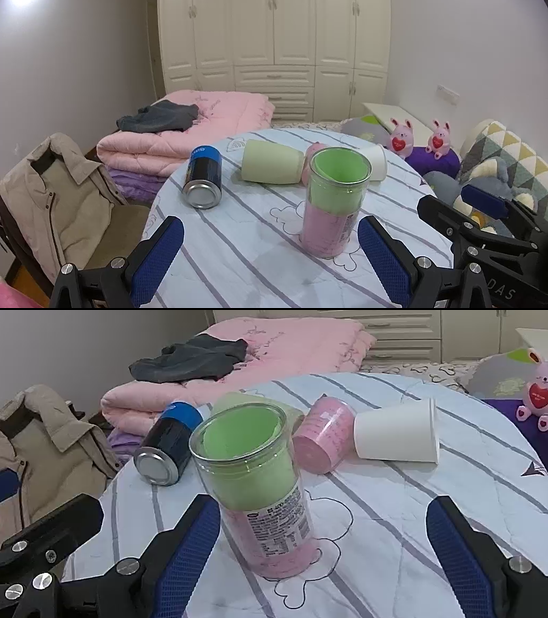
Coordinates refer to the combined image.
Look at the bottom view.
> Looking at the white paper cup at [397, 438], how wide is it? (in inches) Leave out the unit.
2.3
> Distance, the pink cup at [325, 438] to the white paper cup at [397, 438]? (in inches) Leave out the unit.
2.9
